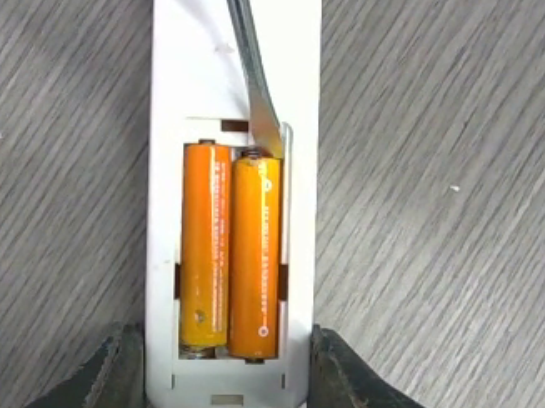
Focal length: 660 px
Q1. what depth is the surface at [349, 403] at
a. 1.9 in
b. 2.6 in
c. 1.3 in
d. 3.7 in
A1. d

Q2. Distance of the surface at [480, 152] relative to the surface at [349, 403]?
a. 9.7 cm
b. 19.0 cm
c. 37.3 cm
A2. a

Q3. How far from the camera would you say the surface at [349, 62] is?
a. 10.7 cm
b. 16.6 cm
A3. b

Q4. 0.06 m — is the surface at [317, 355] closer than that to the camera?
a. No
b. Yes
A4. a

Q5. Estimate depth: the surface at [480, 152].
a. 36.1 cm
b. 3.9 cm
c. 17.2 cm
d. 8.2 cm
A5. c

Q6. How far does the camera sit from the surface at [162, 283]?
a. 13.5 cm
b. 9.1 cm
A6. a

